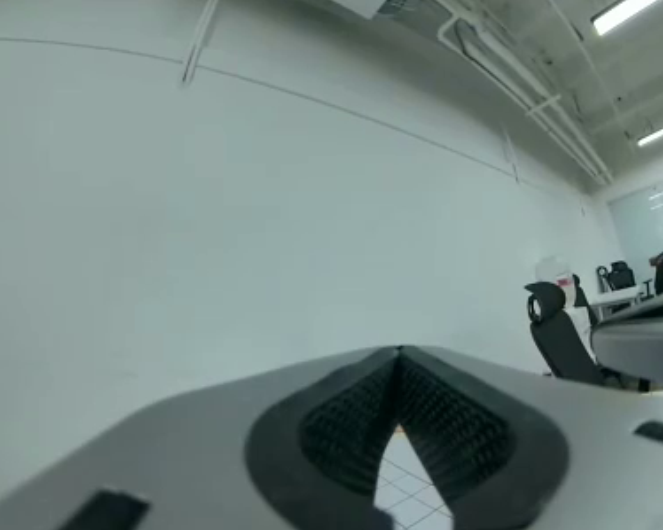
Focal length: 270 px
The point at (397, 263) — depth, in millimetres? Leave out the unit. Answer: 1145
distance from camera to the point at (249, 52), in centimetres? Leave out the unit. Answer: 99
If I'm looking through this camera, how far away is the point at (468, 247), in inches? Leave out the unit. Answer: 55
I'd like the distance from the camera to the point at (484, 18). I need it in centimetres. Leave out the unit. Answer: 119
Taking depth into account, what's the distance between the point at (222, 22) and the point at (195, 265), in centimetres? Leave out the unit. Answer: 112
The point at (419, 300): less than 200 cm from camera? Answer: yes
